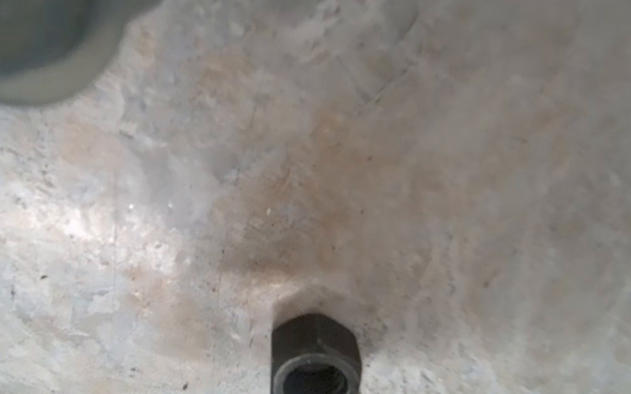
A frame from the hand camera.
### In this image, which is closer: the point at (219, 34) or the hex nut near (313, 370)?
point at (219, 34)

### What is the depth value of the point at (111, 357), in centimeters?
10.7

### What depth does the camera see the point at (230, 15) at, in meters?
0.078

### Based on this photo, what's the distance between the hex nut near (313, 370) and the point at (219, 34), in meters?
0.073

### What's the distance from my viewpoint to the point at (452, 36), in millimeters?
84

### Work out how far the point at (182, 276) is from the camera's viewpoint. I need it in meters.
0.099

